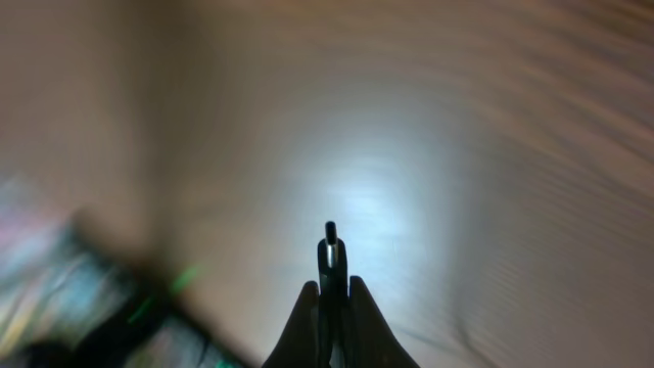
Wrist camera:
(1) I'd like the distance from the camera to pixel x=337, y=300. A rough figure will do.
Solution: ~0.08 meters
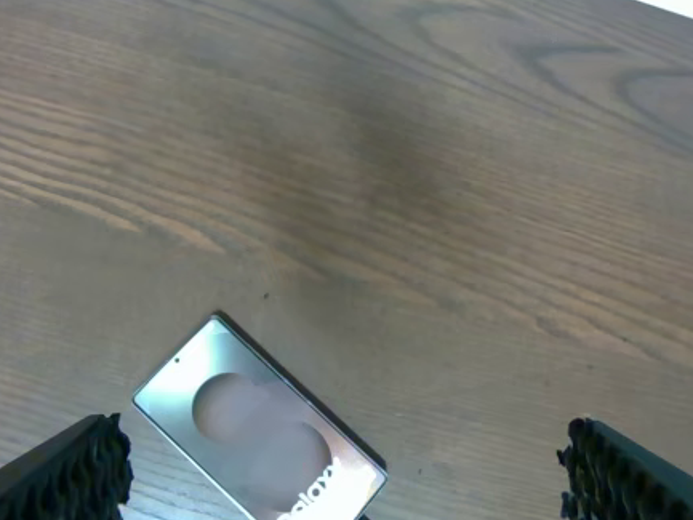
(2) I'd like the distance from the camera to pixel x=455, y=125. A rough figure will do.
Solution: ~0.44 meters
